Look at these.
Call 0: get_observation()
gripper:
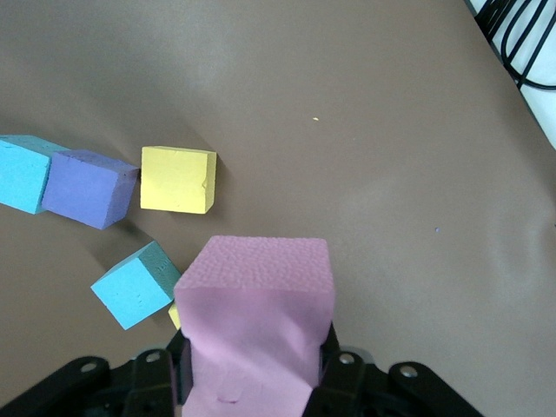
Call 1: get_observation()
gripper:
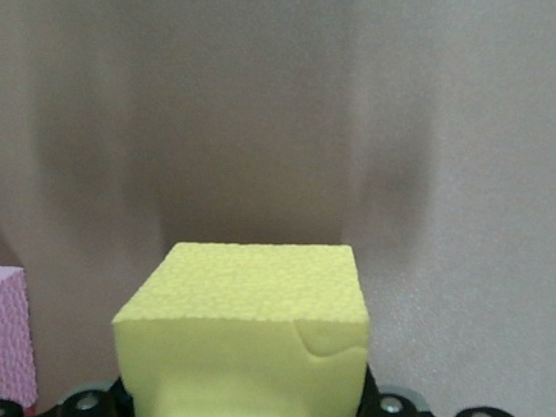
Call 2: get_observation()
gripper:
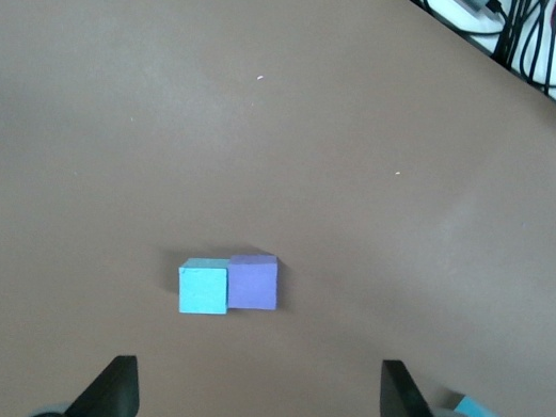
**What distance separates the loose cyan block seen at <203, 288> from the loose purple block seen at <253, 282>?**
0.063 m.

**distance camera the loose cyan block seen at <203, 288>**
0.517 m.

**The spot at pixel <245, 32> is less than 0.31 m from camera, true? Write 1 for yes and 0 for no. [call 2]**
0

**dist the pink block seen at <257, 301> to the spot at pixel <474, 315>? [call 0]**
0.417 m.

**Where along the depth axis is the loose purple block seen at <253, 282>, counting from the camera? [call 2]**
0.519 m.

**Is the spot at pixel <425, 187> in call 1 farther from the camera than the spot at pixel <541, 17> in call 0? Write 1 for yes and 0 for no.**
0

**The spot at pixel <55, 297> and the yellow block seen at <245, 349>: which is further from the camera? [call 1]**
The spot at pixel <55, 297>.

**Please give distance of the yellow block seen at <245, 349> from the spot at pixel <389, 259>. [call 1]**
0.085 m.

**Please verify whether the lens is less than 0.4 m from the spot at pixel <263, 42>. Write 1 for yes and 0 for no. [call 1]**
1

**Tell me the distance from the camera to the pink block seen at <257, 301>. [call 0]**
0.120 m.

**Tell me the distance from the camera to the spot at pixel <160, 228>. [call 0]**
0.390 m.

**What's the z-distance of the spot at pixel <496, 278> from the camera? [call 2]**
0.582 m.

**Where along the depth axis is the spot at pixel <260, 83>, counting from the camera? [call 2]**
0.559 m.

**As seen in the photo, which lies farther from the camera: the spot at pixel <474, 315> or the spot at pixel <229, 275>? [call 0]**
The spot at pixel <474, 315>.

